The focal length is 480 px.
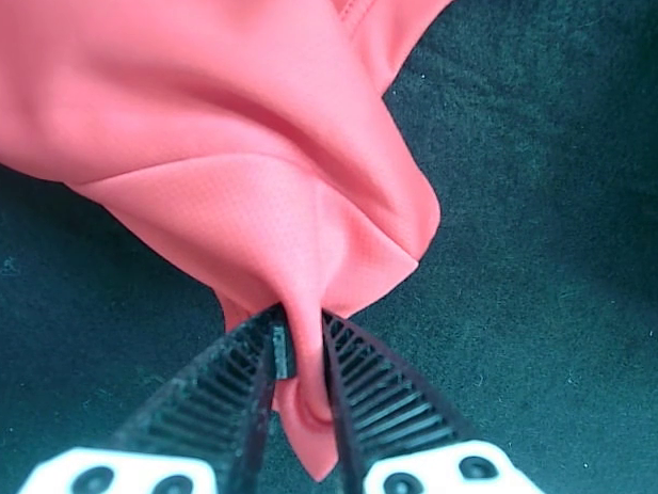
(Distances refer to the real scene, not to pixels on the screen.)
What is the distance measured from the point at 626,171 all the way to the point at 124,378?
20.4 cm

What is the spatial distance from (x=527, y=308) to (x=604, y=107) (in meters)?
0.079

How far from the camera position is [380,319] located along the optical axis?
7.37 inches

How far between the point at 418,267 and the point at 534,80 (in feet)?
0.257

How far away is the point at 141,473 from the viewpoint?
0.073 meters

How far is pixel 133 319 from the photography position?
18.1 centimetres

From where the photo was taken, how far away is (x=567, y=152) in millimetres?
180

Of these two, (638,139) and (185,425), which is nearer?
(185,425)

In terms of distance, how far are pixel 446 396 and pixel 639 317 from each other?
82mm

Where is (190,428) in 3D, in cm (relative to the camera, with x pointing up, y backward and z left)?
(-3.2, -8.7, 2.5)

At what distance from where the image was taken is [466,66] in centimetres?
17.1

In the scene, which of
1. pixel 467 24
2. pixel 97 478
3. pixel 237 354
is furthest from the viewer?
pixel 467 24

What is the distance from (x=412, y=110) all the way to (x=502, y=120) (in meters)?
0.033

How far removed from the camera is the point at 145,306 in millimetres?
180

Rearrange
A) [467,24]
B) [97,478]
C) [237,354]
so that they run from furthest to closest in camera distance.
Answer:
[467,24] > [237,354] > [97,478]

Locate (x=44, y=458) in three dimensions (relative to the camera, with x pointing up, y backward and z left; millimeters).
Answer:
(-83, -189, 111)

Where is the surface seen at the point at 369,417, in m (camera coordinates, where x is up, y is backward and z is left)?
(-0.032, -0.092, -0.008)

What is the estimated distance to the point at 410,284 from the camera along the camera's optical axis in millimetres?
185

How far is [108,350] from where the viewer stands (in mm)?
183

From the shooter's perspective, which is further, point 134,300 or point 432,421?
point 134,300

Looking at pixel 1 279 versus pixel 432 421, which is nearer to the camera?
pixel 432 421

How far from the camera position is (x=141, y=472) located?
0.241 feet

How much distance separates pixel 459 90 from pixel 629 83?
0.206ft
